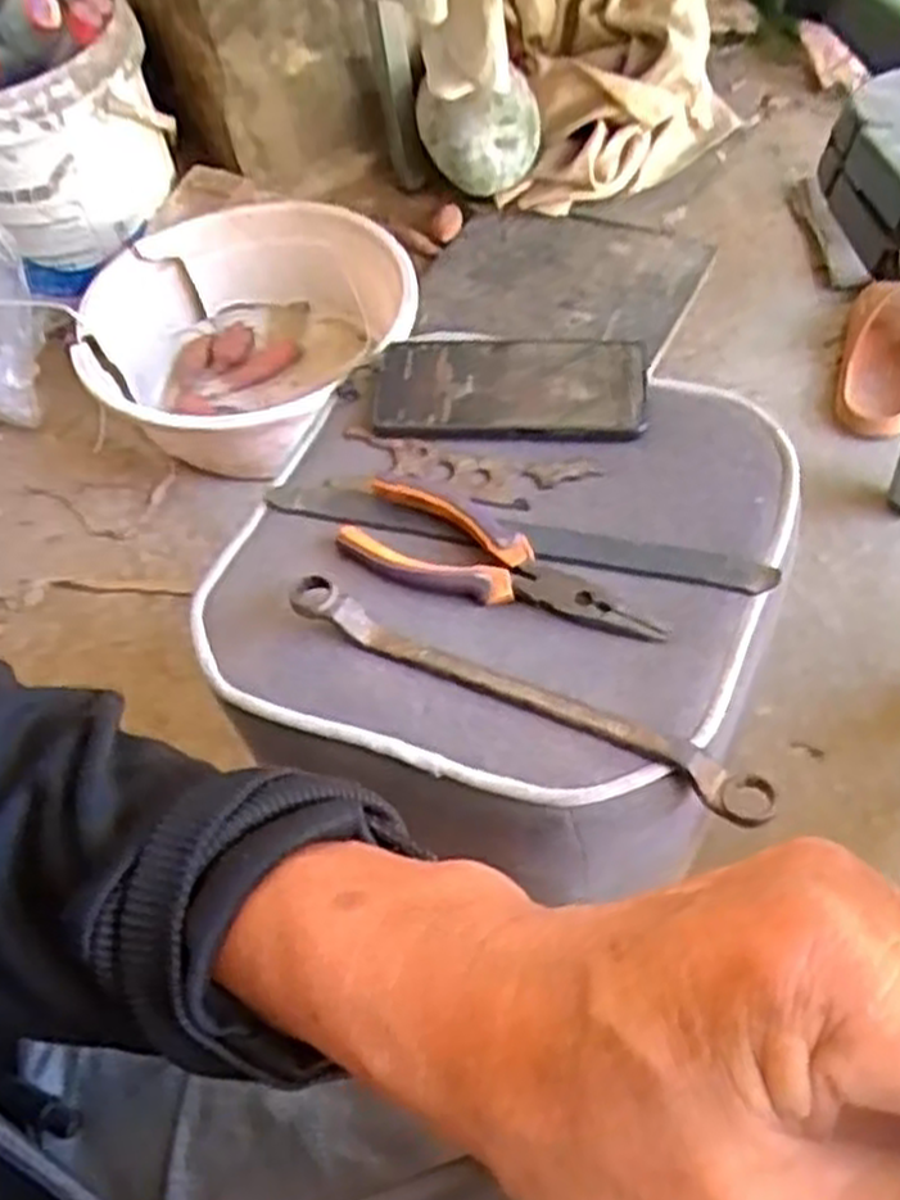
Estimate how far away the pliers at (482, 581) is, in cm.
54.4
